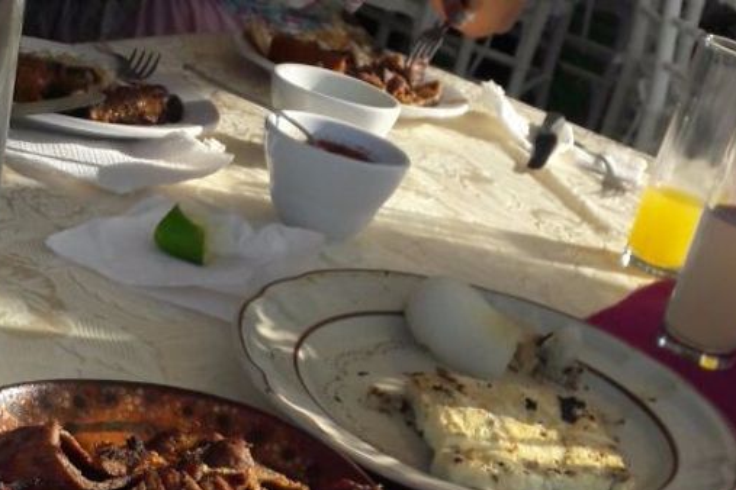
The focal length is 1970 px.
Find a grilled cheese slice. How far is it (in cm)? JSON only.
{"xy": [517, 439], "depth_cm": 94.4}
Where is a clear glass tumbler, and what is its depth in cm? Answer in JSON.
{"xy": [693, 151], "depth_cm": 131.7}
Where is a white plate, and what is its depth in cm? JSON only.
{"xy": [376, 348], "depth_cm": 103.8}
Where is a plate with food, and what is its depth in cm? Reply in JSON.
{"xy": [489, 400], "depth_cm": 97.8}
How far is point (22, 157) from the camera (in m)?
1.107
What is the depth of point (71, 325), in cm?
95.3
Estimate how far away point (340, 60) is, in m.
1.433
